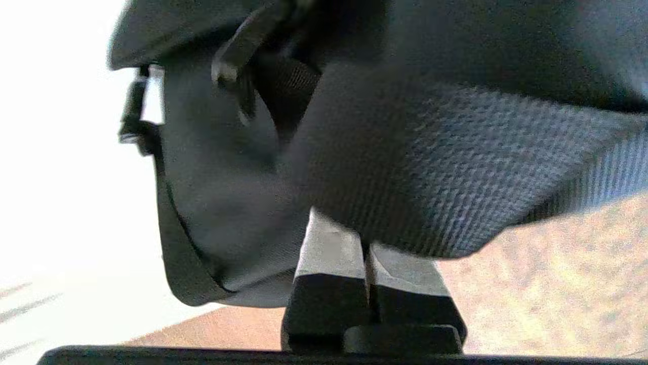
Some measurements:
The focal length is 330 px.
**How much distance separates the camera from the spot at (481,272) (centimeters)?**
36.6

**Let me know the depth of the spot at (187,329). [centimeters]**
41.4

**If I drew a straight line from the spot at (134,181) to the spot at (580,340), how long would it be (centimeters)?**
50.8

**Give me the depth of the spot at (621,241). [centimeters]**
34.8

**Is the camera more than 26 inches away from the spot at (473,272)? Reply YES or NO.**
NO

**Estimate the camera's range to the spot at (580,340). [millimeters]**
355

